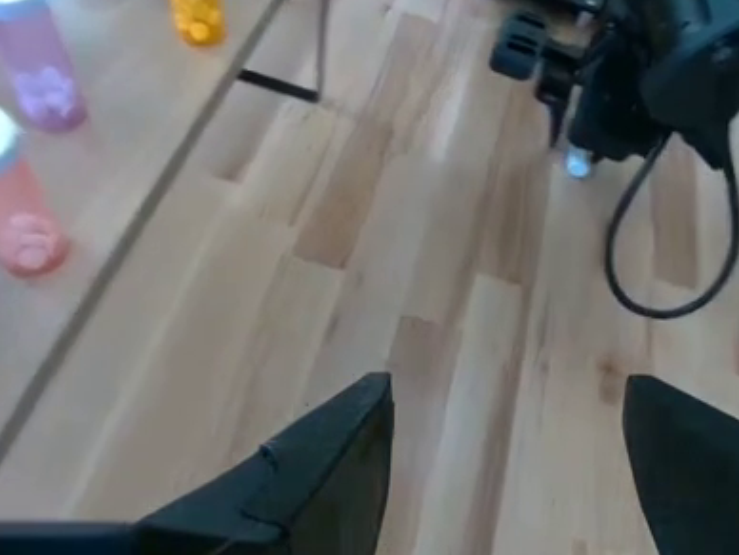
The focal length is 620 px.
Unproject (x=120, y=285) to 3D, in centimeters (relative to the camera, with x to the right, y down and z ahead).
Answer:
(-15.2, 0.5, 41.0)

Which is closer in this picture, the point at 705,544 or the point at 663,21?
the point at 705,544

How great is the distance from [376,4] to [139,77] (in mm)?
346

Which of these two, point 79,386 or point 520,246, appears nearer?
point 79,386

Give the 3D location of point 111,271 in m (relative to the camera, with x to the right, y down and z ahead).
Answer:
(-0.097, -0.002, 0.254)

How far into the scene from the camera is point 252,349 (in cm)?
39.6

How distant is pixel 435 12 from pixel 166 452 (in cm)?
45.3

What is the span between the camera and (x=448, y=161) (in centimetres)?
49.4

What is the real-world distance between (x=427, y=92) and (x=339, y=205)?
0.480 ft

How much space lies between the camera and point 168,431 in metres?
0.36

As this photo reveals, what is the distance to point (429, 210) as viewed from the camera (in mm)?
466

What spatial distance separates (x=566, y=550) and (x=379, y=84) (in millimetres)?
386

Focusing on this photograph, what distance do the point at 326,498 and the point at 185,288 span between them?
363 mm

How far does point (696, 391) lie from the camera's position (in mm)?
407

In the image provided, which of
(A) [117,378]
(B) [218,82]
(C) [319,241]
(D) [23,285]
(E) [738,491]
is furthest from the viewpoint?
(C) [319,241]

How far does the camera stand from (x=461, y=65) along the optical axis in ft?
1.82

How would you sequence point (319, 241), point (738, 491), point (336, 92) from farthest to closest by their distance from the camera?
point (336, 92) → point (319, 241) → point (738, 491)

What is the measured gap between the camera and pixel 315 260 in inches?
17.07

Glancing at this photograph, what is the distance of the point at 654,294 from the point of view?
44.7cm

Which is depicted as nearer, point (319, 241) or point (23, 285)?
point (23, 285)

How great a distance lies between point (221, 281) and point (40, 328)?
0.19m

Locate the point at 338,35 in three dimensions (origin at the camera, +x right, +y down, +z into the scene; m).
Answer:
(-0.025, -0.211, 0.556)

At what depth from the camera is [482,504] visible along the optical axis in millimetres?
357
